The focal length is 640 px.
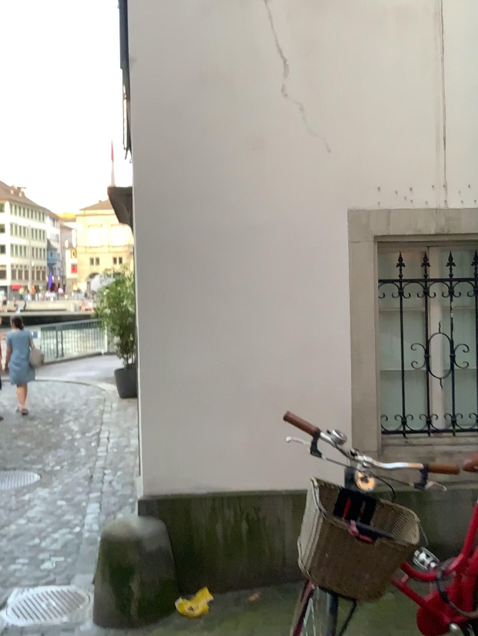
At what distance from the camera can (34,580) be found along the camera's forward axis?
3.97 metres

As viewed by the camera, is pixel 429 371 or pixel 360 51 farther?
pixel 429 371

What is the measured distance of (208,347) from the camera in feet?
11.9

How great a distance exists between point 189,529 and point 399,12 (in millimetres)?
3163

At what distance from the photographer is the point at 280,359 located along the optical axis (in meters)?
3.65

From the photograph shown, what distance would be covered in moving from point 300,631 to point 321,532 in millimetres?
971

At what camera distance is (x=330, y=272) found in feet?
12.0

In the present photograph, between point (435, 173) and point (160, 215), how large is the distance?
62.4 inches

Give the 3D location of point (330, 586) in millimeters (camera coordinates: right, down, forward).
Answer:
(293, 859, 2099)

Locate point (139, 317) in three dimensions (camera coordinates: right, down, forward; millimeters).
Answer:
(-563, -4, 3607)

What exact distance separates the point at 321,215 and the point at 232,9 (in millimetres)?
1270

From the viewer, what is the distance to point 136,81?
11.6ft

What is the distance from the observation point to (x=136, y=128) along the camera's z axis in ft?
11.8

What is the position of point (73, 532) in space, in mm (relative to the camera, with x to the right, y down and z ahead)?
(-1188, 1539, 4651)

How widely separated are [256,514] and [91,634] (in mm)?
1040

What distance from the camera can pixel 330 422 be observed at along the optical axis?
3684mm

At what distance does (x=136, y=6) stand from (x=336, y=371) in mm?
2357

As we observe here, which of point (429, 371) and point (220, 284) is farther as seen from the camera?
point (429, 371)

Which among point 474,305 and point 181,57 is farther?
point 474,305

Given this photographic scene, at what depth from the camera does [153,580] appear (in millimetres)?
3413

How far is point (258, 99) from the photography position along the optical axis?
356cm
